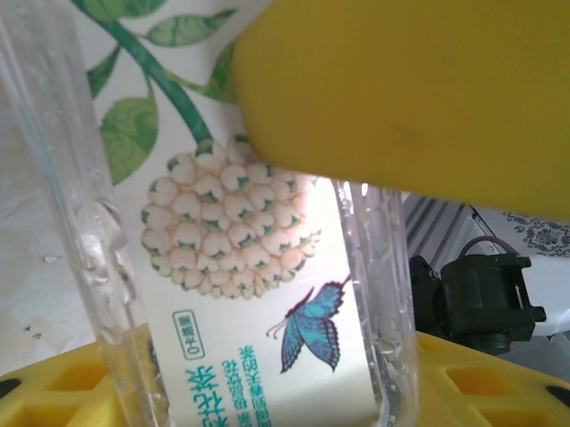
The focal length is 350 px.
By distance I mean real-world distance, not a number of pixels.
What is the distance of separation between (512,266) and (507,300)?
31 millimetres

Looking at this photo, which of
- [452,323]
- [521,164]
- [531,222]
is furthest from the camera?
[531,222]

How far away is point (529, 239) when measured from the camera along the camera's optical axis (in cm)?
60.3

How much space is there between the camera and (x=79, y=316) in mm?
256

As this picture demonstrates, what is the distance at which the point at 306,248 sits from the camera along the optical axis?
0.158 ft

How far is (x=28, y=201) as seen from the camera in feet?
0.879

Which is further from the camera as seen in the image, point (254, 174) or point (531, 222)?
point (531, 222)

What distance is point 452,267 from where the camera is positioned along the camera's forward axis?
0.345 meters

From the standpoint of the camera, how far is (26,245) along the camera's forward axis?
0.256 meters

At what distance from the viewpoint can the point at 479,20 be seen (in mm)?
28

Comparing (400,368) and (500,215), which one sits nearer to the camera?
(400,368)

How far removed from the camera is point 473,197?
3.2cm

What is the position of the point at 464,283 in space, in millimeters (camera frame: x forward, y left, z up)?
(331, -168, -65)

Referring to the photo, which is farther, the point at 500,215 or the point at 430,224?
the point at 500,215

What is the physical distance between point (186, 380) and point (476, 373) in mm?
57

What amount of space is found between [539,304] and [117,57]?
1.178 ft

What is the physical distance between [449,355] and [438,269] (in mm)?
482

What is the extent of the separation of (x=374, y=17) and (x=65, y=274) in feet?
0.971

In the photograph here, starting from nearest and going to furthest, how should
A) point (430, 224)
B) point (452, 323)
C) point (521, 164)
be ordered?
point (521, 164) → point (452, 323) → point (430, 224)

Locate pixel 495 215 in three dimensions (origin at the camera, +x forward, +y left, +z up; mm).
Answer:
(618, -369, -4)

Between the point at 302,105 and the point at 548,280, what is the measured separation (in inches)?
13.90

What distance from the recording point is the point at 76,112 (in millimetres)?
43

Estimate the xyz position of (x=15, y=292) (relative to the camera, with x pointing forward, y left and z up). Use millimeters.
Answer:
(241, 189, -56)
